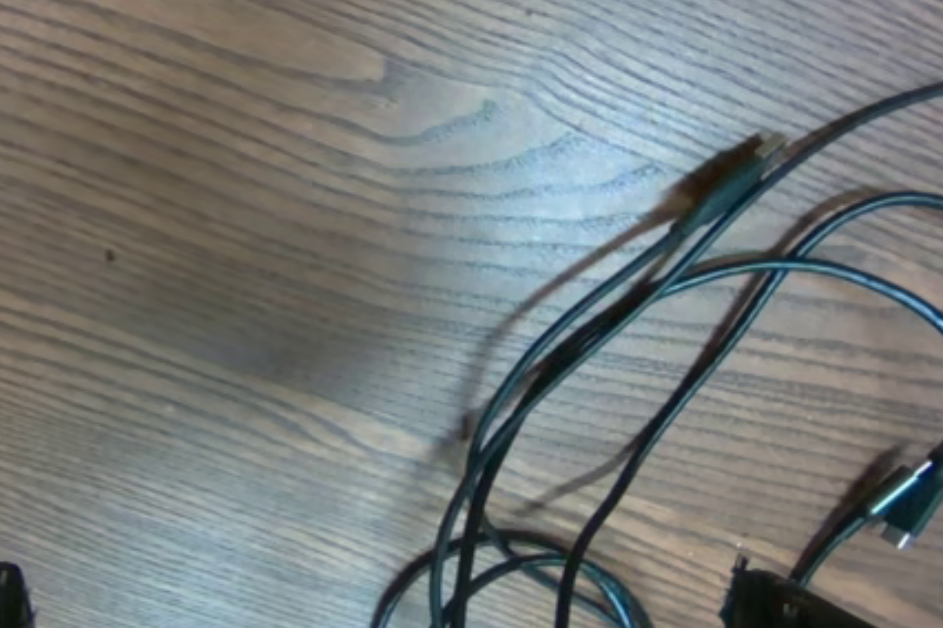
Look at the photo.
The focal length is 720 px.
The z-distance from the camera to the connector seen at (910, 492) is 28.4 centimetres.
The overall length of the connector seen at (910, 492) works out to 3.5 centimetres.
